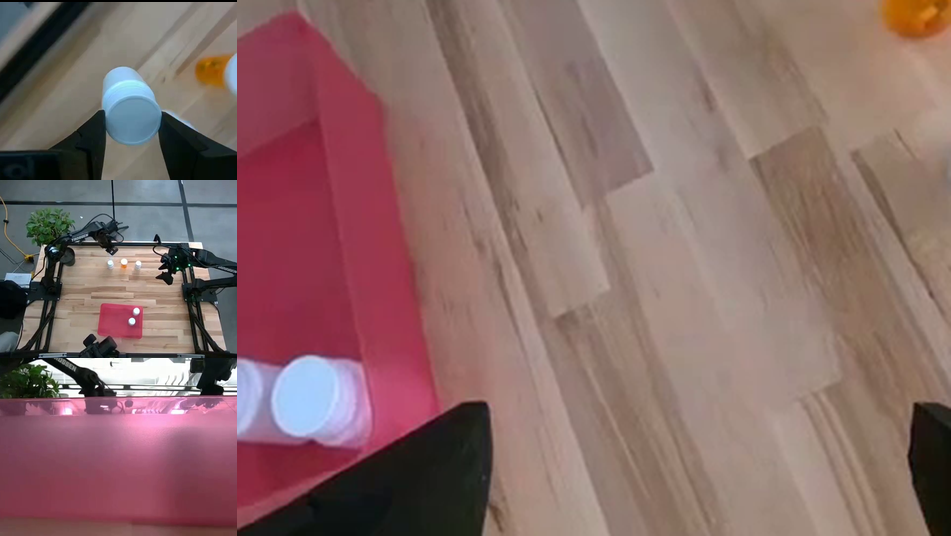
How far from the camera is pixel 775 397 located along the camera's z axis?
30.7cm

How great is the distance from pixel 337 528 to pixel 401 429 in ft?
0.88

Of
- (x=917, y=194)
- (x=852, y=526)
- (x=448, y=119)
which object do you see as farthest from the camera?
(x=448, y=119)

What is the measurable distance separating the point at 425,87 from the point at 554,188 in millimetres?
119

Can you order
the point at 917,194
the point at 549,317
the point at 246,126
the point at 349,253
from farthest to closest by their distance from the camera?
the point at 246,126, the point at 549,317, the point at 349,253, the point at 917,194

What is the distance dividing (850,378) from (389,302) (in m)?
0.23

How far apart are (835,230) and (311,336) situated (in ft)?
0.97

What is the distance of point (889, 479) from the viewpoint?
0.28 metres

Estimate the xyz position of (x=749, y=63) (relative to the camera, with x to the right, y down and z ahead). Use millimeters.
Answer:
(81, -106, 363)

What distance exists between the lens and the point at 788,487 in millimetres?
293

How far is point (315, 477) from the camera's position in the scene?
378 millimetres

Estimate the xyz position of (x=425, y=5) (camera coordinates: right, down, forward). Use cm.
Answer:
(-10.6, -16.5, 46.0)

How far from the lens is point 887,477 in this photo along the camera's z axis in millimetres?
280

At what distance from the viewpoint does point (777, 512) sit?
0.29 meters

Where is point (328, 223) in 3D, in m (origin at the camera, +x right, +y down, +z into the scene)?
(-0.158, -0.026, 0.432)

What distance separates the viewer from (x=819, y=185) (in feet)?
1.08

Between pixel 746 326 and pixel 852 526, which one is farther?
pixel 746 326

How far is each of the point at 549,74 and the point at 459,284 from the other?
0.429 feet

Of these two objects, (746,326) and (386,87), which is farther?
(386,87)

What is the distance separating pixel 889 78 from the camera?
0.33 metres

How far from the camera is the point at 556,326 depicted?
0.36 m

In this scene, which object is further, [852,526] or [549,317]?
[549,317]

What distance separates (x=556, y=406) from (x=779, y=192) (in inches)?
5.94
